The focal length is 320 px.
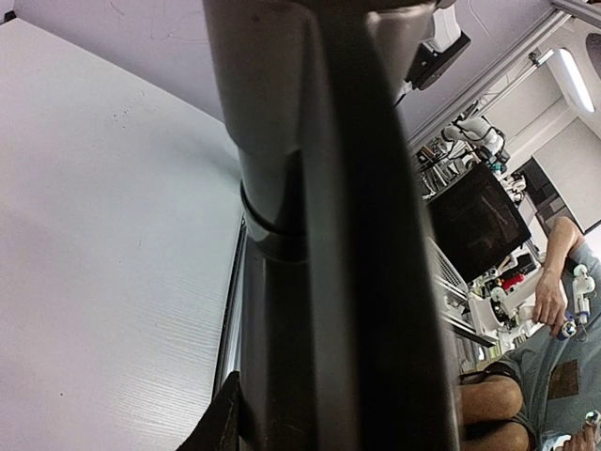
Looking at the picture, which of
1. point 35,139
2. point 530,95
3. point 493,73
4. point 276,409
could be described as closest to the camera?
point 276,409

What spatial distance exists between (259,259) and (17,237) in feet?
1.32

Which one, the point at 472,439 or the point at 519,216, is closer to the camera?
the point at 472,439

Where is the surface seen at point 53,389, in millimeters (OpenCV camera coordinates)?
(-258, 183, 244)

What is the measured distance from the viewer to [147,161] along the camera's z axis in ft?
1.66

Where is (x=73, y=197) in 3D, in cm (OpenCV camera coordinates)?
(-31.2, -3.1, 38.3)

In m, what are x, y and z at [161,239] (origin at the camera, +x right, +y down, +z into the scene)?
(-0.192, 0.029, 0.444)

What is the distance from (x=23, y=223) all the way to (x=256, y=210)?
417mm

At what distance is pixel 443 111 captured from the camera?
2.180 ft

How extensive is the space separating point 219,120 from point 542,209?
5599 mm

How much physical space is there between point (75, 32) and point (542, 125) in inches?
255.48

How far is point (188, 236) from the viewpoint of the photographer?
47.7 centimetres

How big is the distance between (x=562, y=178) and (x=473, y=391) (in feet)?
17.13

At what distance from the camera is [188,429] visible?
31.2 centimetres

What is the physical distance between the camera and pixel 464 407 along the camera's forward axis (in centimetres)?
62.3

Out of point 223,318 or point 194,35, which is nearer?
point 223,318

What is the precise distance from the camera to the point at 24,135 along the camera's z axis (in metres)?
0.37

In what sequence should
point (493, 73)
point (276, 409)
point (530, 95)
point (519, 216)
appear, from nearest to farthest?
1. point (276, 409)
2. point (493, 73)
3. point (519, 216)
4. point (530, 95)

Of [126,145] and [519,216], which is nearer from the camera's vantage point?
[126,145]

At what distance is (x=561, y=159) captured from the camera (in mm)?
4035

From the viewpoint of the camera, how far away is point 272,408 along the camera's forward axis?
0.07 meters

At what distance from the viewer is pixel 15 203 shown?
0.32m

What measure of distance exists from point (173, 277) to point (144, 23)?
1.773 ft
